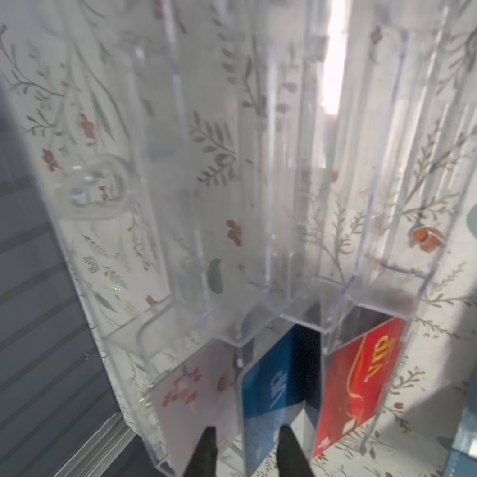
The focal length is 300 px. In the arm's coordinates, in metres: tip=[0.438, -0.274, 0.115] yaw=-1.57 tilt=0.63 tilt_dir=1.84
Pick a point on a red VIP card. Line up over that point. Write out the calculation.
Red VIP card: pixel (364, 374)
Going straight down, the gripper lands at: (345, 282)
Error right in the image ≈ 0.023 m
Error up in the image ≈ -0.029 m
Image right, in the arm's axes = (cos(yaw), sin(yaw)) = (cos(-1.57), sin(-1.57)) = (0.001, -1.000)
Image up, in the arm's axes = (-sin(yaw), cos(yaw)) = (1.000, 0.001)
Move = error right × image right + error up × image up = 0.023 × (0.001, -1.000) + (-0.029) × (1.000, 0.001) = (-0.029, -0.023) m
New position = tip + move = (0.438, -0.274) + (-0.029, -0.023) = (0.409, -0.297) m
Distance to move = √((-0.029)² + (-0.023)²) = 0.037 m
Lined up before the move (within 0.02 m)? 0.037 ≥ 0.02, so no
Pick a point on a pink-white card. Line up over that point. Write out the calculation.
Pink-white card: pixel (191, 393)
Going straight down, the gripper lands at: (345, 282)
Error right in the image ≈ -0.035 m
Error up in the image ≈ -0.019 m
Image right, in the arm's axes = (cos(yaw), sin(yaw)) = (cos(-1.57), sin(-1.57)) = (0.001, -1.000)
Image up, in the arm's axes = (-sin(yaw), cos(yaw)) = (1.000, 0.001)
Move = error right × image right + error up × image up = -0.035 × (0.001, -1.000) + (-0.019) × (1.000, 0.001) = (-0.019, 0.035) m
New position = tip + move = (0.438, -0.274) + (-0.019, 0.035) = (0.419, -0.239) m
Distance to move = √((-0.019)² + 0.035²) = 0.040 m
Lined up before the move (within 0.02 m)? 0.040 ≥ 0.02, so no
